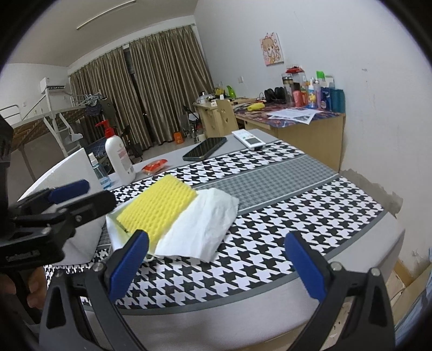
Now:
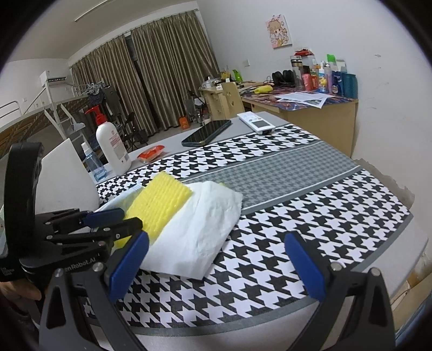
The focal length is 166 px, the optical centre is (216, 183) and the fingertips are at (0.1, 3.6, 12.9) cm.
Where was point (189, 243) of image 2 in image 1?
[198, 232]
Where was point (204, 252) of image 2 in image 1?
[210, 240]
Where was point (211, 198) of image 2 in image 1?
[215, 200]
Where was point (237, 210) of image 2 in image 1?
[235, 211]
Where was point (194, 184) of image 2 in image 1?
[200, 190]
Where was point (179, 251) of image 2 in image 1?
[191, 239]
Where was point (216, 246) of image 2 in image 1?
[219, 236]
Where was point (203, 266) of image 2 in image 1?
[210, 251]
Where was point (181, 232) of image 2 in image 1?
[192, 223]
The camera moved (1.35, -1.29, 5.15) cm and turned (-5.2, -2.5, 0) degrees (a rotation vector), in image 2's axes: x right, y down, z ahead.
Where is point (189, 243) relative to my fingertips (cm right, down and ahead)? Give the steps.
In image 1: (198, 232)
Lens distortion: small
Without the rotation = (198, 232) rotated by (5.2, 2.5, 0) degrees = (206, 216)
Parallax in y = 216 − 243 = -27 px
Pixels from centre = 216 − 183 = 33 px
Depth = (focal length × move down − pixels from centre × move ahead) ÷ parallax = (166 × (-1.29) − 33 × 5.15) ÷ (-27) = (-214.14 − 169.95) ÷ (-27) = -384.09 ÷ (-27) = 14.2 cm
Right of the camera ≈ -2.5 cm
Down from the camera ≈ 5.4 cm
From the fingertips = (right, down, depth) − fingertips = (-2.5, 5.4, 14.2) − (0.1, 3.6, 12.9) = (-2.6, 1.8, 1.3) cm
Would closing now pinch that exact spot? no
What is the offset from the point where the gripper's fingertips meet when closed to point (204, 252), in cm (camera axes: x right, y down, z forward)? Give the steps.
In image 1: (210, 240)
Lens distortion: too large to triangulate
Depth by eye ≈ 14.7 cm
Right of the camera ≈ -1.1 cm
Down from the camera ≈ 6.5 cm
From the fingertips = (right, down, depth) − fingertips = (-1.1, 6.5, 14.7) − (0.1, 3.6, 12.9) = (-1.2, 2.9, 1.8) cm
Would closing now pinch that exact spot? no
